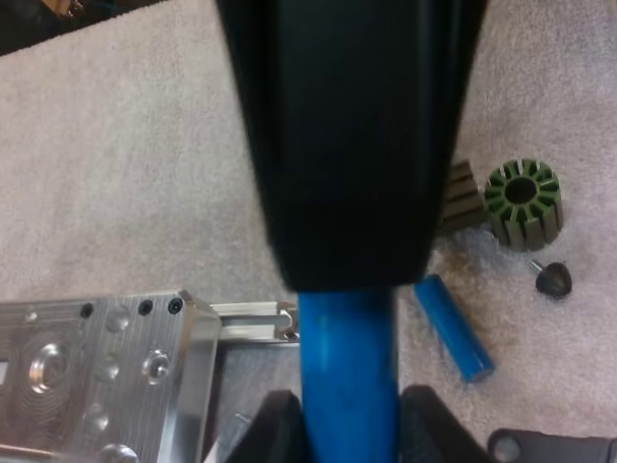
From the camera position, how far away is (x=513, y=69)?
42.0 centimetres

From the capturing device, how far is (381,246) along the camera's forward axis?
0.100 metres

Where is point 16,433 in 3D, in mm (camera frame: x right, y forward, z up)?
(-180, 387, -125)

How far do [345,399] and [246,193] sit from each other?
38.8 cm

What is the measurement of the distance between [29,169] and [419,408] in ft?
1.879

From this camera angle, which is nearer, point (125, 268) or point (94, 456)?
point (94, 456)

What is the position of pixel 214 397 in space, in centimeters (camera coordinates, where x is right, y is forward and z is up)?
(-6.1, 40.8, -10.9)

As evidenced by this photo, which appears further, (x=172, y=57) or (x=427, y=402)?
(x=172, y=57)

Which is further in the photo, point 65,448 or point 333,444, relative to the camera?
point 65,448

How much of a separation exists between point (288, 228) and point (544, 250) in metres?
0.299

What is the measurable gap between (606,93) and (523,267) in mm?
125

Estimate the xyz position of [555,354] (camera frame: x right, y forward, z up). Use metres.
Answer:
(0.135, 0.335, -0.067)

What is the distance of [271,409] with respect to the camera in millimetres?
89

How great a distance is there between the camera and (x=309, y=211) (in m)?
0.096

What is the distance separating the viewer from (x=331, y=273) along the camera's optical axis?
0.102 m

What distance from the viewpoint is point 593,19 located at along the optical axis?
0.412m

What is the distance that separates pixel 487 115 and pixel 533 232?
0.347 feet

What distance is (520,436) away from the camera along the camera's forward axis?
31.6 centimetres

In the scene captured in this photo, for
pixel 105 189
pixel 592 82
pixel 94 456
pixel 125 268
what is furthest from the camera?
pixel 105 189

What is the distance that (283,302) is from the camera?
1.376 feet

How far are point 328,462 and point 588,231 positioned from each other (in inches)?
12.18

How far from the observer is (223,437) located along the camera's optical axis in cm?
36.3

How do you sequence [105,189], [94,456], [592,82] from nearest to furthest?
[94,456], [592,82], [105,189]
